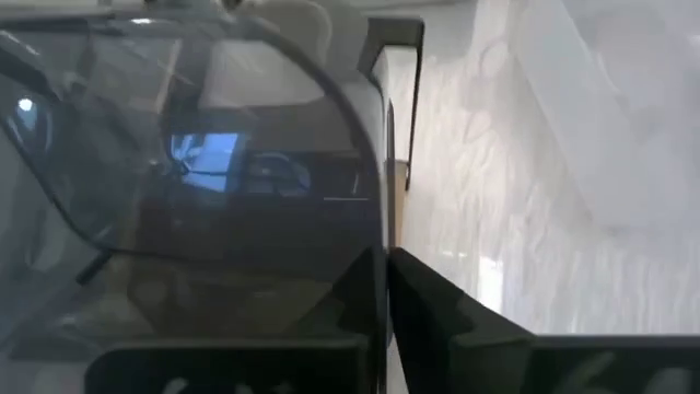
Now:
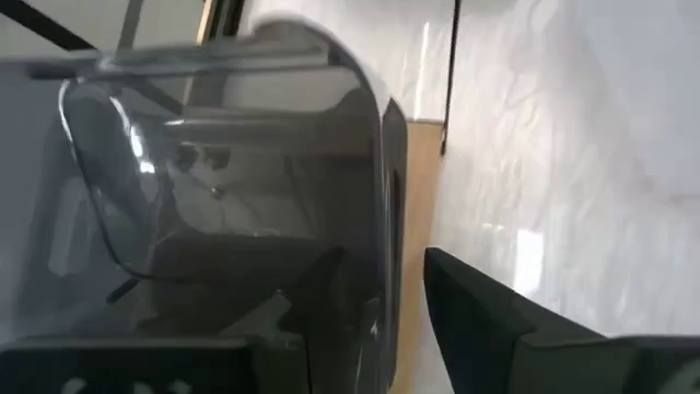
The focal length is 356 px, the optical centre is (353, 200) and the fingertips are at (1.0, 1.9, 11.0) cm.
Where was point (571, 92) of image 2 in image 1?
[520, 132]
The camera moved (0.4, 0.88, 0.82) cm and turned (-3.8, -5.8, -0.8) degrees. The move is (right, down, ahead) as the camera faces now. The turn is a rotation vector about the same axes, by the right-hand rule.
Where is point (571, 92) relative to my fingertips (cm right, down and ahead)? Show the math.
In image 1: (520, 132)
Lens distortion: small, but the parallax is too slight for a reliable depth
Depth by eye ≈ 25.8 cm
Right of the camera ≈ 16.1 cm
Down from the camera ≈ -7.9 cm
From the fingertips = (right, down, depth) - fingertips = (16.1, -7.9, 25.8) - (1.0, 1.9, 11.0) = (15.1, -9.8, 14.8) cm
Would the fingertips close on that exact spot? no
